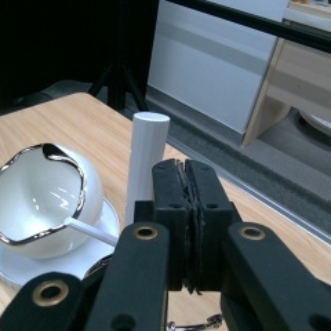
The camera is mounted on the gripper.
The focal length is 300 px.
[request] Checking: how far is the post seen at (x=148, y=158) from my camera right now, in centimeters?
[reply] 17.2 centimeters, roughly.
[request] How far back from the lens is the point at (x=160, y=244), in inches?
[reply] Somewhere near 2.6 inches.
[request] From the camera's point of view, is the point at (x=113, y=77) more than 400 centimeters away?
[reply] no
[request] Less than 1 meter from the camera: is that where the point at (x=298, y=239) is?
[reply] yes
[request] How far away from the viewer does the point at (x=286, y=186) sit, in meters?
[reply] Its depth is about 1.483 meters.
